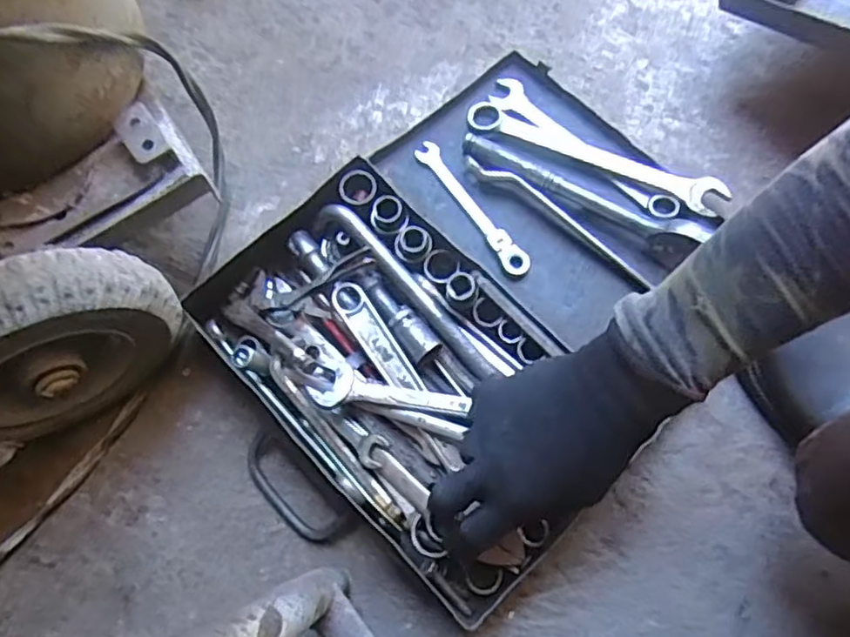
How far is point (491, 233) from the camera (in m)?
0.57
